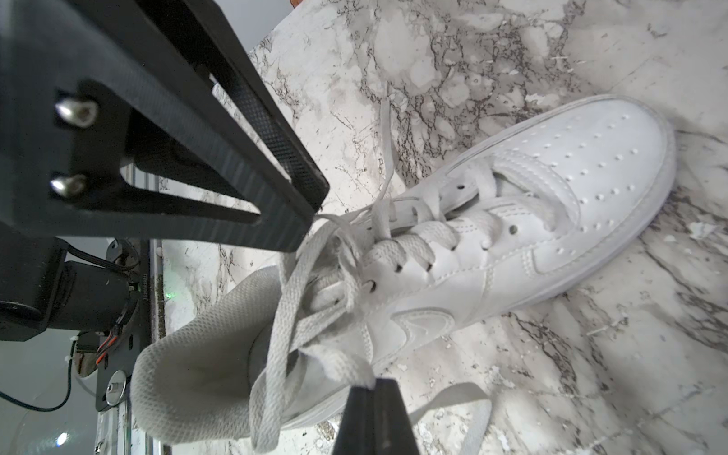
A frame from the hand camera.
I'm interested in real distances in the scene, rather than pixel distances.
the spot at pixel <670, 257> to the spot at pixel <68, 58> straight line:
0.24 m
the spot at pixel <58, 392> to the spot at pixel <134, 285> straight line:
0.15 m
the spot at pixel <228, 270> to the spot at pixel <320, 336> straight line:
0.23 m
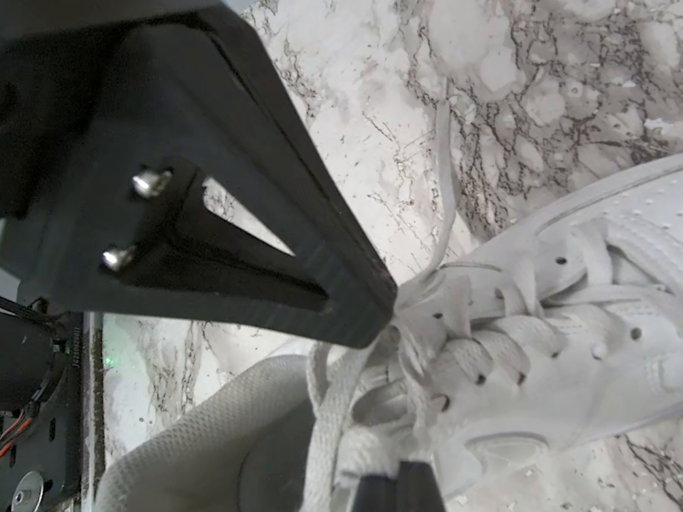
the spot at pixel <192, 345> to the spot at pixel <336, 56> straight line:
0.23 m
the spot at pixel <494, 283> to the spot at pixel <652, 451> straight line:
0.11 m
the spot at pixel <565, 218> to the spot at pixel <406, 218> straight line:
0.12 m
